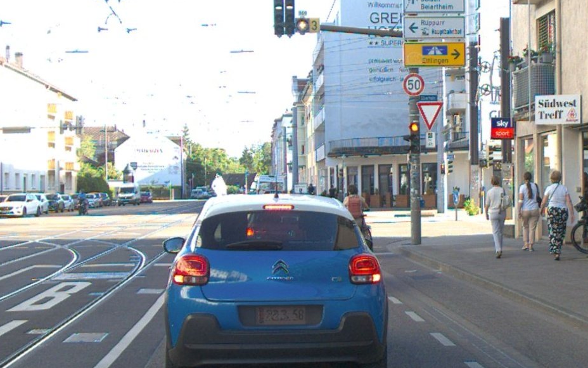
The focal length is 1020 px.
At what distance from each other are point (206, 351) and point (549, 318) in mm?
5894

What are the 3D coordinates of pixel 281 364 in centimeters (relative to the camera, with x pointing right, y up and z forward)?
(-10, -128, 765)

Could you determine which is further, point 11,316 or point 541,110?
point 541,110

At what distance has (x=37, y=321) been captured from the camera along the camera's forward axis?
12489 mm

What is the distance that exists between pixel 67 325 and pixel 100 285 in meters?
4.75

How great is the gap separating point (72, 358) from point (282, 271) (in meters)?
3.07

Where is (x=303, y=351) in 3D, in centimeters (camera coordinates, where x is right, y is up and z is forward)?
(7, -113, 731)

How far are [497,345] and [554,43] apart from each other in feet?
49.2

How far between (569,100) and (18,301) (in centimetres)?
1239

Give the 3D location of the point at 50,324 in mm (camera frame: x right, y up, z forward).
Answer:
(-2787, -1546, 12194)

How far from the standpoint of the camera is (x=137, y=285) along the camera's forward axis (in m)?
17.1

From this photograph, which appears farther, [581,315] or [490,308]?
[490,308]

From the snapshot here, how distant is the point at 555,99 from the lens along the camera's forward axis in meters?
21.8

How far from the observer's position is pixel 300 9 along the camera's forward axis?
27.6 metres

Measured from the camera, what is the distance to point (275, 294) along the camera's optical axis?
7.40 meters

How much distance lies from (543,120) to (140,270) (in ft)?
29.6

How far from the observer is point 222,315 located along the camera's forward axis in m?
7.36

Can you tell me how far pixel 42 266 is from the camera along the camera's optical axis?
21.3 meters

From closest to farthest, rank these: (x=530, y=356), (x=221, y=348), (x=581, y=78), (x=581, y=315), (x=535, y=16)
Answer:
(x=221, y=348), (x=530, y=356), (x=581, y=315), (x=581, y=78), (x=535, y=16)

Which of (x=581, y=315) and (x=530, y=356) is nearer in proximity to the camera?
(x=530, y=356)

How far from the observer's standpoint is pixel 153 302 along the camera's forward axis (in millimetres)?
14524

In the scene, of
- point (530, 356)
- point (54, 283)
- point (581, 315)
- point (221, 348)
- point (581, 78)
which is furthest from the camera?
point (581, 78)

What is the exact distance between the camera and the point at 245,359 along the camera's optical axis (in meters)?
7.32
